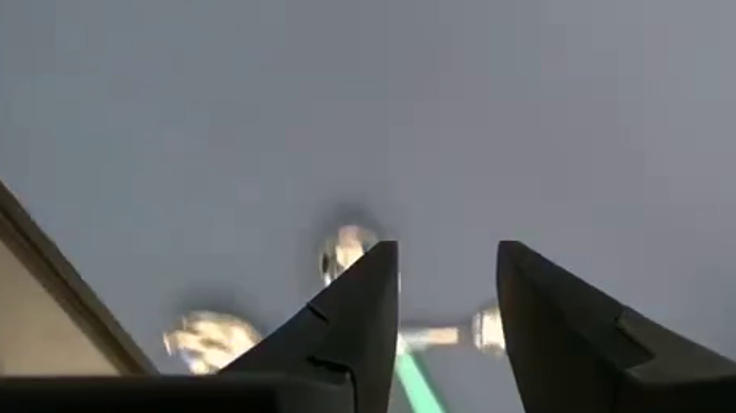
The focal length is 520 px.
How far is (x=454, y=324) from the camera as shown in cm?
30.9

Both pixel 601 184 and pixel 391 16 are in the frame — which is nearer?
pixel 391 16

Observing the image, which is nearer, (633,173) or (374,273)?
(374,273)

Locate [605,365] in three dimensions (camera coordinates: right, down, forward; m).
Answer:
(0.029, 0.020, 0.062)

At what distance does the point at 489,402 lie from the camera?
0.33 m

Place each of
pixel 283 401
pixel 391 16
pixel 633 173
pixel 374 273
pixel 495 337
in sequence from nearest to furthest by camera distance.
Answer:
pixel 283 401
pixel 374 273
pixel 391 16
pixel 633 173
pixel 495 337

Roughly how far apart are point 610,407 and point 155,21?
0.819ft

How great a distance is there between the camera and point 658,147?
0.27 metres

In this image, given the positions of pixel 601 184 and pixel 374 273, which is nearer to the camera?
pixel 374 273

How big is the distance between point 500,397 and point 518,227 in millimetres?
119

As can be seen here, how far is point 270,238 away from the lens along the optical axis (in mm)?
287

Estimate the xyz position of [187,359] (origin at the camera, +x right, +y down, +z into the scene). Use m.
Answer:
(-0.103, 0.088, 0.313)

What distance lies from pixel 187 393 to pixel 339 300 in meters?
0.04

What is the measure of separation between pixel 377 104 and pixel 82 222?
0.543 feet

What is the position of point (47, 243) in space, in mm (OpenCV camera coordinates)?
(-167, 19, 286)

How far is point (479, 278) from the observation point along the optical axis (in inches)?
11.72

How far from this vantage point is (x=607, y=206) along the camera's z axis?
0.28m

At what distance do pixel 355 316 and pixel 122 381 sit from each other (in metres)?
0.04

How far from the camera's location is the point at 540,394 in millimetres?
84

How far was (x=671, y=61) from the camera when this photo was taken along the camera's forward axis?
25.3 cm

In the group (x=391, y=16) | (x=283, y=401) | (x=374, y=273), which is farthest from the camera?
(x=391, y=16)

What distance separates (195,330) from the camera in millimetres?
301
